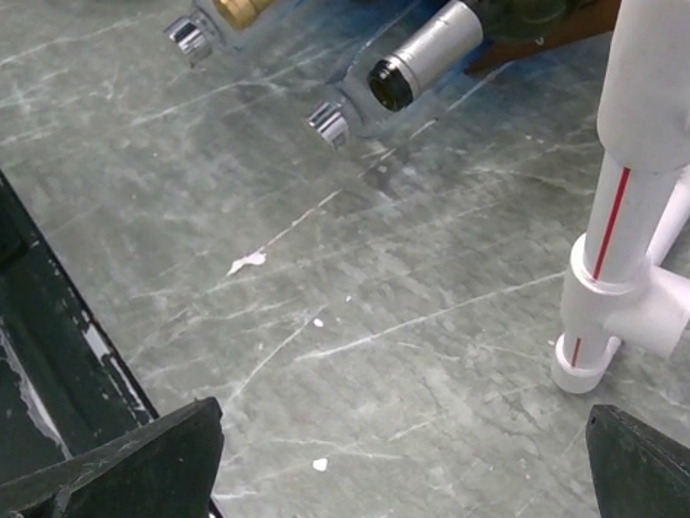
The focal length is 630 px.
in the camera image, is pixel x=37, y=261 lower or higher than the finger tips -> higher
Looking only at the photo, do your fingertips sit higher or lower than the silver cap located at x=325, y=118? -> lower
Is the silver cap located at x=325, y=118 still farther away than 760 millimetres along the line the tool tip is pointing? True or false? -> false
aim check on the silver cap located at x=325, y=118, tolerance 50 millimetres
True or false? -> false
